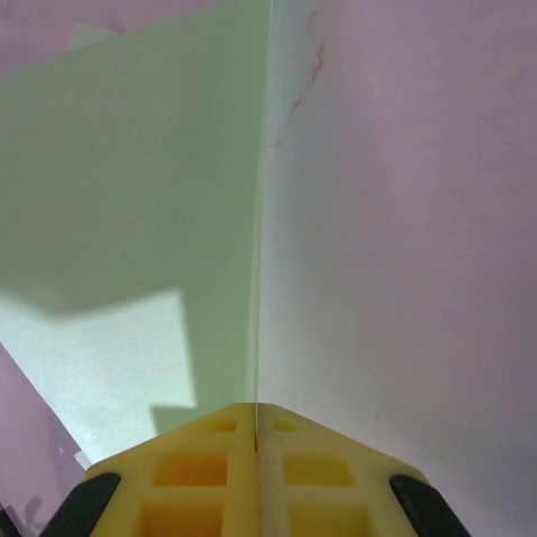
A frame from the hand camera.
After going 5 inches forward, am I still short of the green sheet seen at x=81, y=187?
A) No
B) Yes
A

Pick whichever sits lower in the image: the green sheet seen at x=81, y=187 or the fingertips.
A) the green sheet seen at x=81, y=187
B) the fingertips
B

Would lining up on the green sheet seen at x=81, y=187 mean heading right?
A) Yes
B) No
B

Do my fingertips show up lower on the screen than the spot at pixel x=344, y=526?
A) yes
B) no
B

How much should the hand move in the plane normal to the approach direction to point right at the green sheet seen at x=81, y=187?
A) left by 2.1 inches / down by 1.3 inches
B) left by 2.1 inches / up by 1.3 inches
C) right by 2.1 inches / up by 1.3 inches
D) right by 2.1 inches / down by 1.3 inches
B

